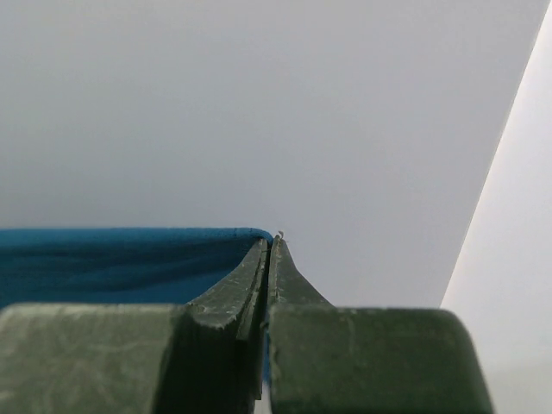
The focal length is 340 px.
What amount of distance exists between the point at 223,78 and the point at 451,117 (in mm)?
292

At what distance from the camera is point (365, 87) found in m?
0.419

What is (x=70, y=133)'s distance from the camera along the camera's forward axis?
1.486ft

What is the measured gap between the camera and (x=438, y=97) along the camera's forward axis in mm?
421

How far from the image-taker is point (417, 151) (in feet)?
1.475

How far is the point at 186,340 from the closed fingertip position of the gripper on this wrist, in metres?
0.112

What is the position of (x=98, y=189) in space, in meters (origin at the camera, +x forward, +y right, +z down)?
(0.489, -0.267, -0.023)

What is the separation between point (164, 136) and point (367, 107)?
0.882 feet

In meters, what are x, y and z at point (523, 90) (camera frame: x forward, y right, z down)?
(0.404, 0.291, -0.138)

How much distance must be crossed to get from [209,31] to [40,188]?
337 millimetres

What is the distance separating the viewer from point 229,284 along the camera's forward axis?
0.094m

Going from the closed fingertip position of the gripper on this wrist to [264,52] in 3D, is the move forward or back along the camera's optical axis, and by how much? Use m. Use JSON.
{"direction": "forward", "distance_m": 0.254}

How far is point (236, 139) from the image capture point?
0.450m

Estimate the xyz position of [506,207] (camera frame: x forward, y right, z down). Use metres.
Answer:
(0.410, 0.274, 0.003)

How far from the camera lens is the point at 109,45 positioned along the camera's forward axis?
0.398m

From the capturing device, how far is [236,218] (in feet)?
1.649

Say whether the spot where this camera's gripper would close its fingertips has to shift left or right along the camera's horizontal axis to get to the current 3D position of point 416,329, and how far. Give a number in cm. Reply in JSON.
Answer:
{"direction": "right", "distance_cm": 1.8}

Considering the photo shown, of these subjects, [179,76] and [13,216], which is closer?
[179,76]

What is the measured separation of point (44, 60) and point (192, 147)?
0.667ft

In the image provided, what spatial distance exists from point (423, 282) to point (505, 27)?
1.203ft

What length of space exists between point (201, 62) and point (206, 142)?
10.0 centimetres

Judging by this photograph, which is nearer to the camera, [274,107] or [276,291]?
[276,291]

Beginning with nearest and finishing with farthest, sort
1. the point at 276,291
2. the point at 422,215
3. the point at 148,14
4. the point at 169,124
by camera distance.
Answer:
the point at 276,291 < the point at 148,14 < the point at 169,124 < the point at 422,215

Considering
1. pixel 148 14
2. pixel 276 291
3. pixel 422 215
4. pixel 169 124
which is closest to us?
pixel 276 291

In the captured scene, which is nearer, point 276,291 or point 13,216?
point 276,291

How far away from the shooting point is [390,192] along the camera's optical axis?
18.73 inches

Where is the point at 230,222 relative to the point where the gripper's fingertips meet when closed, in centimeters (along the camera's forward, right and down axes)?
(35.6, -7.2, 0.7)
